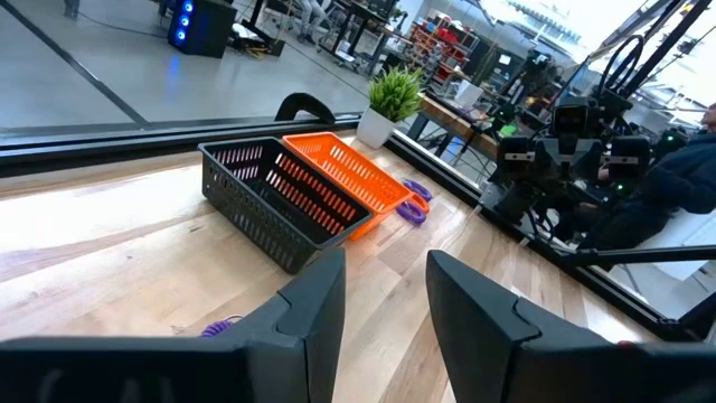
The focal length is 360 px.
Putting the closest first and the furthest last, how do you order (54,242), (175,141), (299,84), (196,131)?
(54,242), (175,141), (196,131), (299,84)

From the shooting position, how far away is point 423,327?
1.192 ft

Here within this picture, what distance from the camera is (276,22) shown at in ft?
13.88

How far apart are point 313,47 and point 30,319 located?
512.3 centimetres

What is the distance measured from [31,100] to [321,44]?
3191 mm

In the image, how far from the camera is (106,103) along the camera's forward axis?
1905 millimetres

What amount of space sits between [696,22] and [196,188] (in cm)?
97.5

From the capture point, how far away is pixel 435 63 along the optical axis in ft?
11.34

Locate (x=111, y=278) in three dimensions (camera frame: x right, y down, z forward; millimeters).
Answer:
(-173, 50, 248)

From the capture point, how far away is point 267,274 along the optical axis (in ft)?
1.05

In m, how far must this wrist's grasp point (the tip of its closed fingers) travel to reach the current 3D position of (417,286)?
0.32

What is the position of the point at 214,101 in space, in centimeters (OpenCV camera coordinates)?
(-102.6, -72.6, 252.2)

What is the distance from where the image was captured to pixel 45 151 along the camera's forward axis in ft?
0.96

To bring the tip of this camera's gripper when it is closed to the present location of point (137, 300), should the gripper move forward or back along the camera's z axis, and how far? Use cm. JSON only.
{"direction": "forward", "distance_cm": 13.5}

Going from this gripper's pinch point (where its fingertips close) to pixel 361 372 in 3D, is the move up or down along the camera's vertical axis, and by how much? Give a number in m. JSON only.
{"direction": "down", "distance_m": 0.112}

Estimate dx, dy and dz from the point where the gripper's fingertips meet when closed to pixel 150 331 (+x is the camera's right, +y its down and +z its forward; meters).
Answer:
(-0.145, 0.062, 0.121)

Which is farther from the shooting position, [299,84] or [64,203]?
[299,84]

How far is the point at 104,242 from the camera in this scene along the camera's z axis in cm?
26.8

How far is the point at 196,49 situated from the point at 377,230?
3260 millimetres

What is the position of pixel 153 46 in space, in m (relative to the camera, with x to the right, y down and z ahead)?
(-1.639, -1.255, 2.838)

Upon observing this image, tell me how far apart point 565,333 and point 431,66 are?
3.67 m

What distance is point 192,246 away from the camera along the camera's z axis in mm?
305

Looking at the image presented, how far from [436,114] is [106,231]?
1.29 m

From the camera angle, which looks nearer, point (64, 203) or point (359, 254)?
point (64, 203)

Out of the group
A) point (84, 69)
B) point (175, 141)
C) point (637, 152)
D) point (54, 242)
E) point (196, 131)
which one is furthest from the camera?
point (84, 69)

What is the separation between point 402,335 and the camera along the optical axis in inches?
13.36

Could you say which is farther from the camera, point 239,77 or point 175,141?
point 239,77
